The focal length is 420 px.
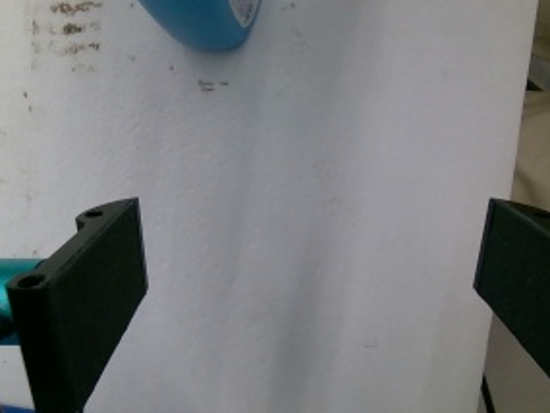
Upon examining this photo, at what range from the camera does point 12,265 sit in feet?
0.262

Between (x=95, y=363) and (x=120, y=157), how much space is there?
16.9cm

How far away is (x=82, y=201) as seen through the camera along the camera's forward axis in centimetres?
23.3

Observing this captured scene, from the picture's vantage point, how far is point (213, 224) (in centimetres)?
22.8

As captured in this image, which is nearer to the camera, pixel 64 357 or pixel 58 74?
pixel 64 357

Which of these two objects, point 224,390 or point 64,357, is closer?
point 64,357

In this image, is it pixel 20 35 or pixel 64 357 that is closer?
pixel 64 357

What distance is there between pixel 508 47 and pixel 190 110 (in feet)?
0.543

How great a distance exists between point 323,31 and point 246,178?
0.085m

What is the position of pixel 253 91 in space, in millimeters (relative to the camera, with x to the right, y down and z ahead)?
(-11, -60, 221)

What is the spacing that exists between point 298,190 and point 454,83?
96 mm

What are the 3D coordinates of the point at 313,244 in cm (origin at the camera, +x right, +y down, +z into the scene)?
(2.1, 2.0, 22.4)

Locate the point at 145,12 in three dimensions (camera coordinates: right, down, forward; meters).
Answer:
(-0.069, -0.103, 0.223)

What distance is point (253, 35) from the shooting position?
0.720ft

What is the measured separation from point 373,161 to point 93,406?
0.695ft

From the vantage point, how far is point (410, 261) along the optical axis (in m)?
0.221

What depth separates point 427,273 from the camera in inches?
8.68

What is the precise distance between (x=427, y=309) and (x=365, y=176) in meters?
0.078

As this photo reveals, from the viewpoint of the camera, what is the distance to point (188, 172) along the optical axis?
227 mm

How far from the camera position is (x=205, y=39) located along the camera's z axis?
0.193 meters

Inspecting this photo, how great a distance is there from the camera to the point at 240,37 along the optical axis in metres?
0.207
